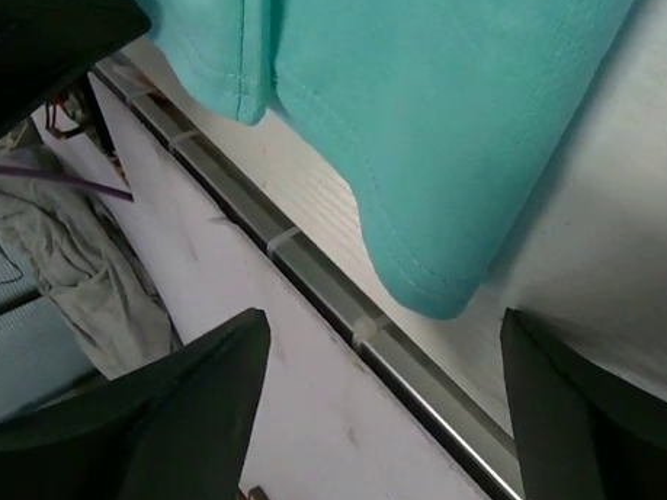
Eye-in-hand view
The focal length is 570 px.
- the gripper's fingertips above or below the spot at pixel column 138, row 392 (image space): Above.
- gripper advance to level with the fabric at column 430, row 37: 30 mm.
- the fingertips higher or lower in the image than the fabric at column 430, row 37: Lower.
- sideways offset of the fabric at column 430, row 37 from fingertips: 10 mm right.
